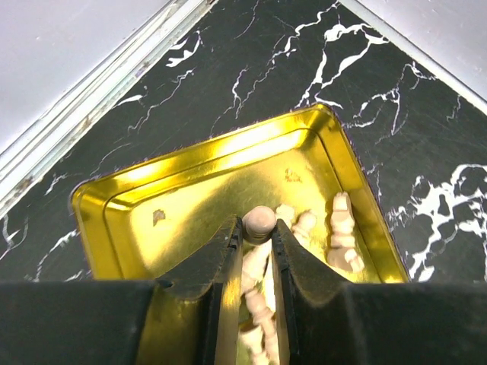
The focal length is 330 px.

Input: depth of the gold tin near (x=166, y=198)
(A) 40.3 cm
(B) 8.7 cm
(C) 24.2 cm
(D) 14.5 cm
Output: C
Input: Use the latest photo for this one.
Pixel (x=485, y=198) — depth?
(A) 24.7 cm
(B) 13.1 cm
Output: A
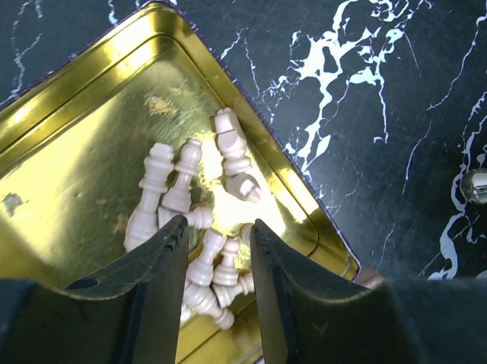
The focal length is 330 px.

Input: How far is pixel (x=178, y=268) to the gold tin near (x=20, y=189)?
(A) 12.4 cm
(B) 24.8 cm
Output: A
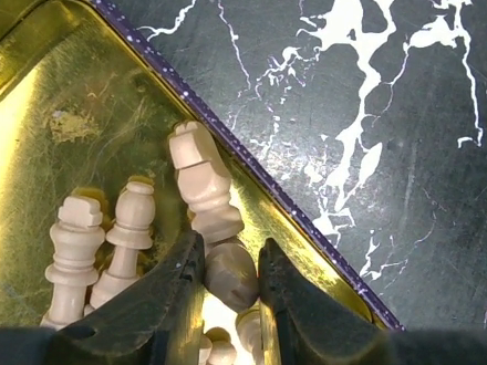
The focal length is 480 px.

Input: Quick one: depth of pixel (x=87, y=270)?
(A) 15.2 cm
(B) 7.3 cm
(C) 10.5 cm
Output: A
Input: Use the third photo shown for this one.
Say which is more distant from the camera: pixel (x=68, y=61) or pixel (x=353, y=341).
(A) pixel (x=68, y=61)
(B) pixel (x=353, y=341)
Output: A
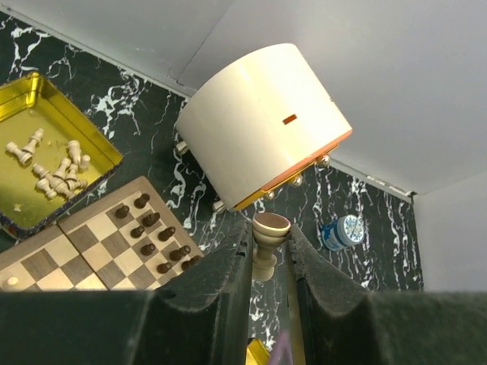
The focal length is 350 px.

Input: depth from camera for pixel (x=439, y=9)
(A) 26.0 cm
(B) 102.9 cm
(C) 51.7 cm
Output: C
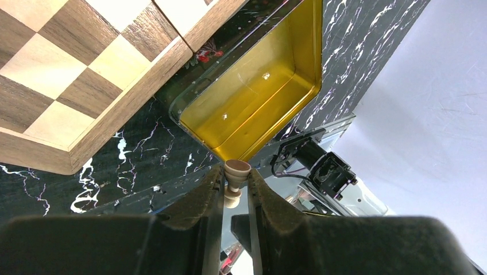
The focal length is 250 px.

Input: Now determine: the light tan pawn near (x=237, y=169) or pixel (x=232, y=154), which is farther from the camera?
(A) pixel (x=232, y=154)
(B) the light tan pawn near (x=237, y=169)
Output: A
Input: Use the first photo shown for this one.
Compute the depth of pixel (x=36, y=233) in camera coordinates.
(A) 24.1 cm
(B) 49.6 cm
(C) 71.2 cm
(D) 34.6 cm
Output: A
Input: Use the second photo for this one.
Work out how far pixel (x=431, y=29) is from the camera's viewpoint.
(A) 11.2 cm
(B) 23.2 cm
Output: B
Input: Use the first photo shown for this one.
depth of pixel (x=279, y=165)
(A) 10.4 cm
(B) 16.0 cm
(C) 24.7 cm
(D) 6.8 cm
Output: C
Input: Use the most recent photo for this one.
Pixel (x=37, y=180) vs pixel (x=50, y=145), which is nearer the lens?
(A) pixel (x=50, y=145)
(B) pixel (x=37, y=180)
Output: A
